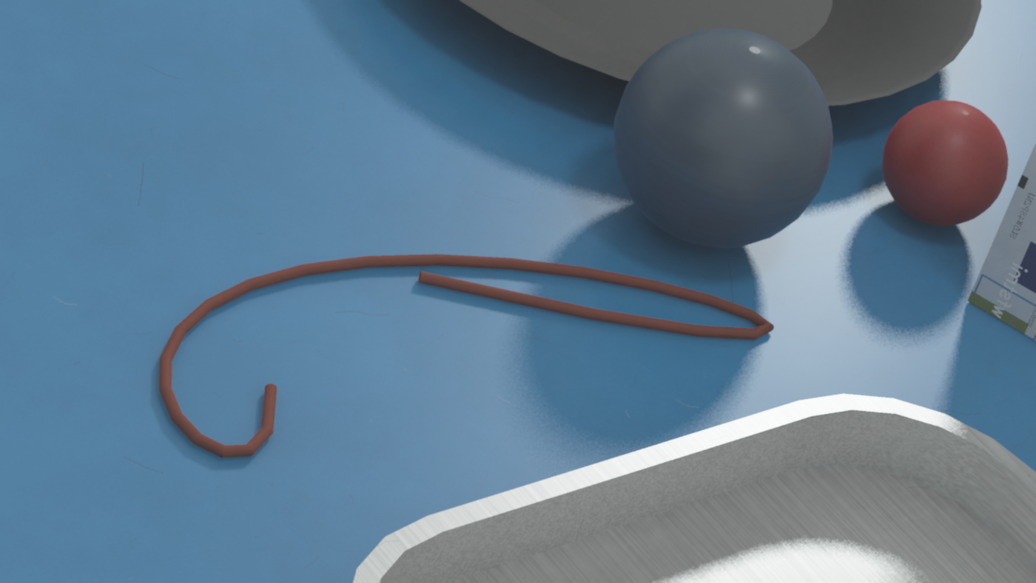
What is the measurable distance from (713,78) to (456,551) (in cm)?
19.2

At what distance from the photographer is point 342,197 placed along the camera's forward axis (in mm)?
1046

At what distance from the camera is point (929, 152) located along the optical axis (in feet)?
3.574

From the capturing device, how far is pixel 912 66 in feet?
3.767

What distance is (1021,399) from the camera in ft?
3.460

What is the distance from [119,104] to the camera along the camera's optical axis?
1053 millimetres

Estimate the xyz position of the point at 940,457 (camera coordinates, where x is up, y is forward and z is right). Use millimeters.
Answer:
(-47, 997, 121)

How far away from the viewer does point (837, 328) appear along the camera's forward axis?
1.059m

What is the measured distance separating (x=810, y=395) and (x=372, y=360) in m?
0.134

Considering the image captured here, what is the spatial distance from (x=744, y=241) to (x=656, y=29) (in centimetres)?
12.7

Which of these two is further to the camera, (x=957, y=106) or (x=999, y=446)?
(x=957, y=106)

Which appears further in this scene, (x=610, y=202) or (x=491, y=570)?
(x=610, y=202)

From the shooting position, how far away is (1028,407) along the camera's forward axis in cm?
105.2

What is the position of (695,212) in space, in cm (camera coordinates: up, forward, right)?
(2.3, 104.0, 5.3)

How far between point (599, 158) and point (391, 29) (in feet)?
0.274

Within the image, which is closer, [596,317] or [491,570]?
[491,570]

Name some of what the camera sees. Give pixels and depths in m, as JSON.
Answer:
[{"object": "ball", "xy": [723, 137], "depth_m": 1.028}]

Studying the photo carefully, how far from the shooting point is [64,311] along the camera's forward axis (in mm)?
972
